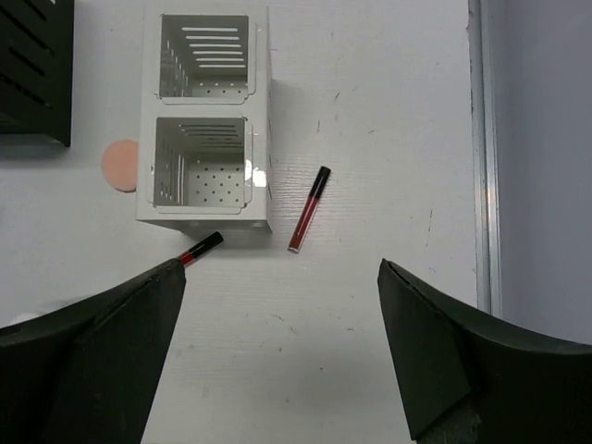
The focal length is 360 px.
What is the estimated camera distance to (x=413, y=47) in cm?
44.7

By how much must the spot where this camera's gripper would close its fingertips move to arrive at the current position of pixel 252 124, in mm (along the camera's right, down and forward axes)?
(-30, -102, 150)

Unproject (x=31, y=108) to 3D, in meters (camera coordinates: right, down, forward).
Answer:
(-0.267, -0.120, 0.362)

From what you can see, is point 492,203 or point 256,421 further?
point 492,203

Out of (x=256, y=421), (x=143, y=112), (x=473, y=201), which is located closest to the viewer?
(x=143, y=112)

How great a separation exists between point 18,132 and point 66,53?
4.30 inches

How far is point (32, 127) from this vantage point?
0.366 meters

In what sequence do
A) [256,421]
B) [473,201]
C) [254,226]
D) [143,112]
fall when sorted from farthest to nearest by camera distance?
[473,201], [256,421], [254,226], [143,112]

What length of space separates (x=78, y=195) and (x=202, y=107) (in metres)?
0.226

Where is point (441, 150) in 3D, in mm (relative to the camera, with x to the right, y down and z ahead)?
(175, -93, 436)

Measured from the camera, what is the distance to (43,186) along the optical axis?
0.422m

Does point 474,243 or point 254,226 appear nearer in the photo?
point 254,226

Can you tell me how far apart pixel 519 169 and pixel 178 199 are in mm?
394

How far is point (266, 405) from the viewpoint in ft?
1.331

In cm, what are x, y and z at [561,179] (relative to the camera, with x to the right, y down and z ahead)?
(27.4, -4.9, 37.1)

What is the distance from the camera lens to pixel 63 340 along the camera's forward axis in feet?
0.237

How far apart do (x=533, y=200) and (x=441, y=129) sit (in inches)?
5.19

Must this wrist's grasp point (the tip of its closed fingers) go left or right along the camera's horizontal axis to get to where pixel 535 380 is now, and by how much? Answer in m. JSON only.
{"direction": "right", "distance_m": 0.042}

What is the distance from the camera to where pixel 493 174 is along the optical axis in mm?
446

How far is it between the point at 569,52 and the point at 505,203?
0.170 metres

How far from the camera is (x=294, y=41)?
44.4cm

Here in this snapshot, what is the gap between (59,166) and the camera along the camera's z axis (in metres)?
0.425

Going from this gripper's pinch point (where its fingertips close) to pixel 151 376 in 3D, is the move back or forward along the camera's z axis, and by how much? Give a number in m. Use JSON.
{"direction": "back", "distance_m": 0.033}

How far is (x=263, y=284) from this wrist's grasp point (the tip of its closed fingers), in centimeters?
27.4

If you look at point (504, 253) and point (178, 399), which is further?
point (504, 253)

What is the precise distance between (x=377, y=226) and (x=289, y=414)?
0.237 m

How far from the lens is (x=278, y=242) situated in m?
0.422
